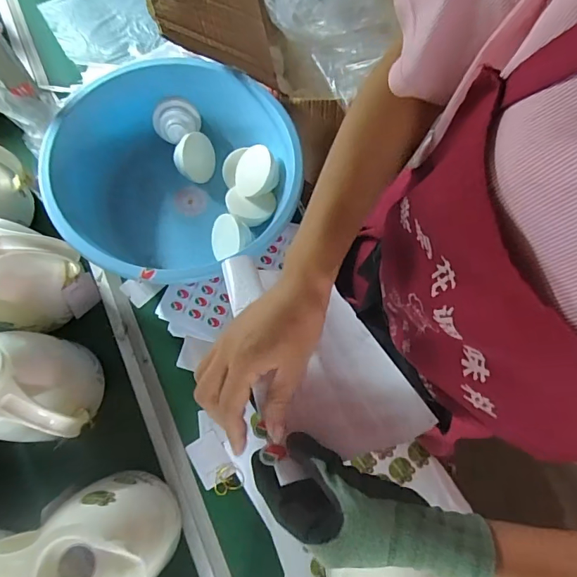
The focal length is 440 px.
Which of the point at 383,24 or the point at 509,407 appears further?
the point at 383,24

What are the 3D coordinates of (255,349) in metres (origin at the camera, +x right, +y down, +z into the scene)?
(-0.025, 0.046, 0.328)

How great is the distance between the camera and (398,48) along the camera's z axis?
36.2 centimetres

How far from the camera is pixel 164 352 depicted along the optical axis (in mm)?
699

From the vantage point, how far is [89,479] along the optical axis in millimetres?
920

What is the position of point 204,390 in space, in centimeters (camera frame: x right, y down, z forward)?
(-6.8, 8.3, 35.4)

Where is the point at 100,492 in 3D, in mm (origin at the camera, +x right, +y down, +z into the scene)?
(-222, 240, 515)

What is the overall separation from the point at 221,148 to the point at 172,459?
0.544 meters

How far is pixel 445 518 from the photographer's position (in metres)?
0.328

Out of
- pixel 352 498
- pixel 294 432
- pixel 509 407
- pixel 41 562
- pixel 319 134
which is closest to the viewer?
pixel 509 407

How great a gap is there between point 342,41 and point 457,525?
0.804 metres

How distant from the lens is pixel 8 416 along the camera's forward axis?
48.8cm

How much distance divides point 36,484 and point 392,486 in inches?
32.07

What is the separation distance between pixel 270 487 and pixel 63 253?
1.381ft

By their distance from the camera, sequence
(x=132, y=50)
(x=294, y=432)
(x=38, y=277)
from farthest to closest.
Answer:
(x=132, y=50), (x=38, y=277), (x=294, y=432)

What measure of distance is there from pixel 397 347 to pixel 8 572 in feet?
1.487

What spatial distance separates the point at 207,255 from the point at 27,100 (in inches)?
13.71

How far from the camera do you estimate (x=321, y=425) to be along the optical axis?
38.0cm

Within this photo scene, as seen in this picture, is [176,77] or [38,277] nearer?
[38,277]

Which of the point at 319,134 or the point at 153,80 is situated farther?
the point at 319,134

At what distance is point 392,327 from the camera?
447 mm

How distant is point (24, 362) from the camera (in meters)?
0.514

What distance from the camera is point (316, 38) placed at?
2.683 ft
